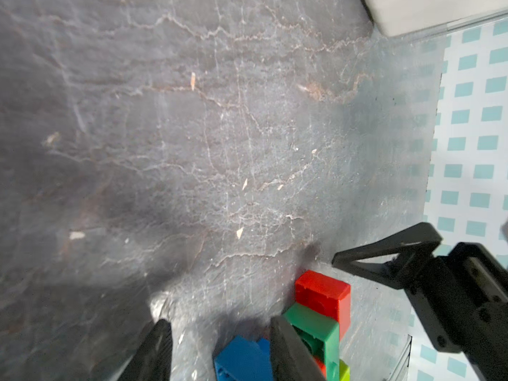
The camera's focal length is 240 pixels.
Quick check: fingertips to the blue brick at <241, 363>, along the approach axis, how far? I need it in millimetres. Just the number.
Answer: 11
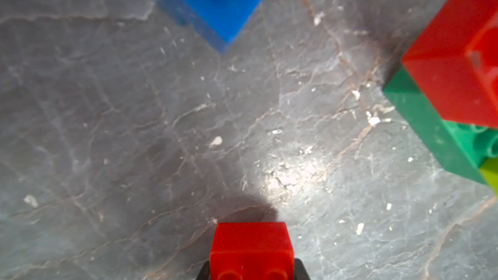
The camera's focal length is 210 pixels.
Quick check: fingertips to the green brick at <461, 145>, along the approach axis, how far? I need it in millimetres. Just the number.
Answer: 15
